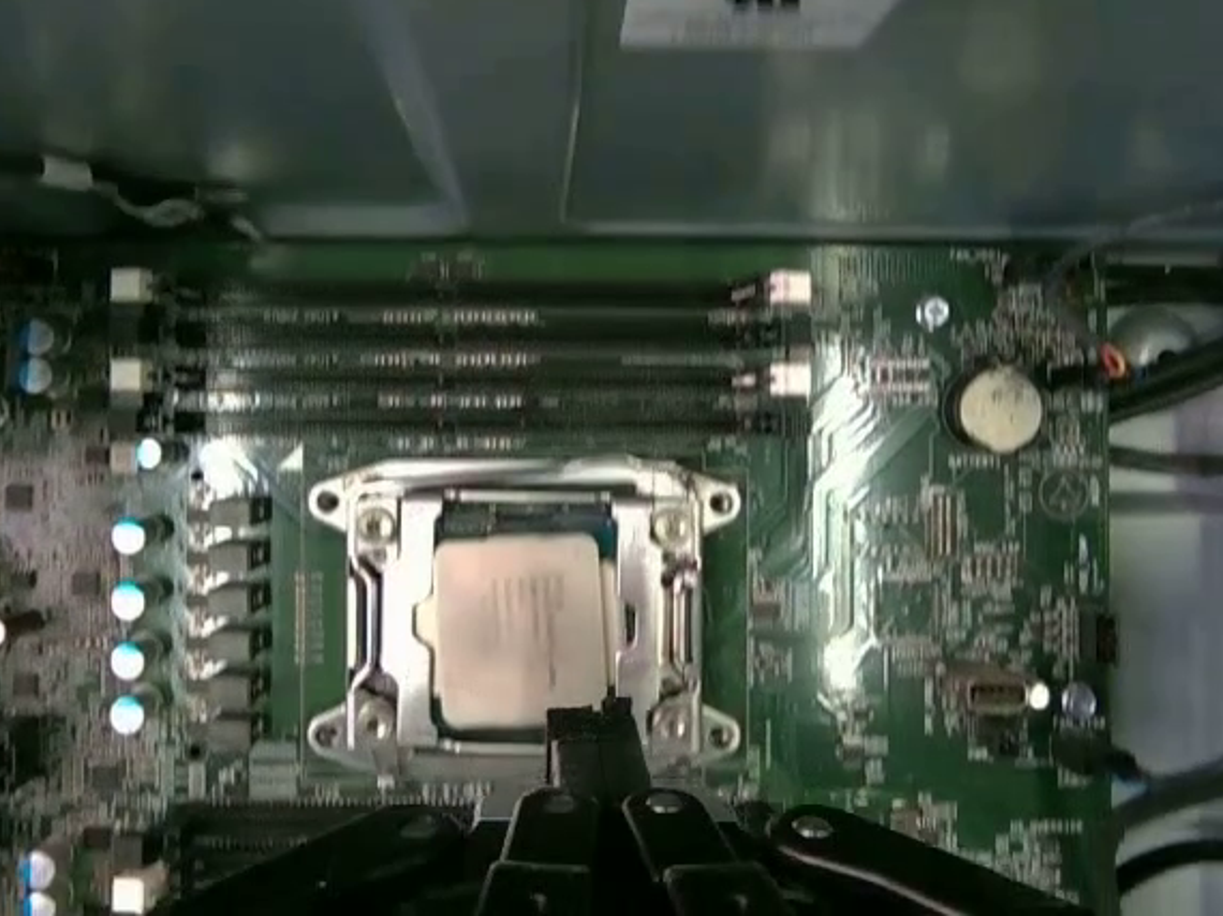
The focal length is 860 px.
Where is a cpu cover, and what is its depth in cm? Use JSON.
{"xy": [370, 618], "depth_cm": 19.8}
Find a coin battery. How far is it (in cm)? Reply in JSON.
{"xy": [992, 404], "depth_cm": 20.1}
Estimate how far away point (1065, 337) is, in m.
0.208
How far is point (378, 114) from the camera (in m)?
0.133
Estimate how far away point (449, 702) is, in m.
0.195
